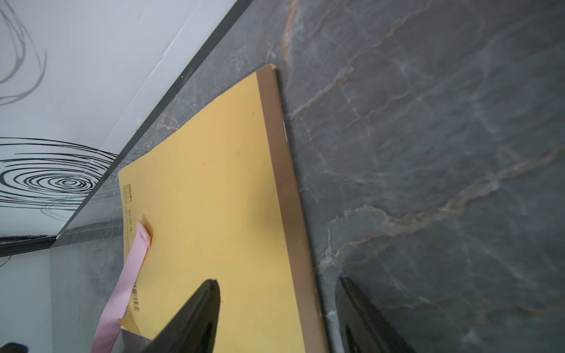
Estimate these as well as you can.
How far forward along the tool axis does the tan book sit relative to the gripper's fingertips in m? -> 0.066 m
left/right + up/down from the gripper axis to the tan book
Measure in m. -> left by 0.047 m and up by 0.012 m
